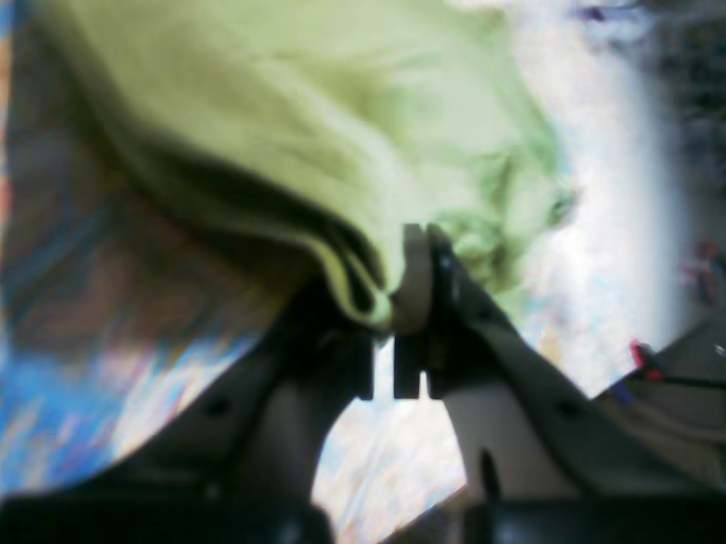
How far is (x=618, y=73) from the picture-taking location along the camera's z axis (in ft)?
2.660

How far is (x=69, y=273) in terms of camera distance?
230 mm

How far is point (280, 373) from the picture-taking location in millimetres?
72

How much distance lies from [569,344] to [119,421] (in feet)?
1.821

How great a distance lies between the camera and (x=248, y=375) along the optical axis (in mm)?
72

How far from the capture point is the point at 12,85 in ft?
0.730

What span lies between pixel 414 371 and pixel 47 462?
0.218 metres

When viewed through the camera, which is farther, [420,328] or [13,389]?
[13,389]

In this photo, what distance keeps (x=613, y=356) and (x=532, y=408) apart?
2.454 ft

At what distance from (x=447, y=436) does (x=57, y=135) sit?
1.233 feet

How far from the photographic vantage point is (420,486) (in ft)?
1.205

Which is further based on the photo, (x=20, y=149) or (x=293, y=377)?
(x=20, y=149)

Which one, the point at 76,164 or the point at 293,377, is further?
the point at 76,164

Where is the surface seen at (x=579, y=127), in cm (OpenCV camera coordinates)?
(37.1, -24.8, 67.1)

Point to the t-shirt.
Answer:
(305,128)

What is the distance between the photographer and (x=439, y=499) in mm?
379

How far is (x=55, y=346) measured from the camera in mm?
224

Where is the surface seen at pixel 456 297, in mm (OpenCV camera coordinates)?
(21, 6, 90)
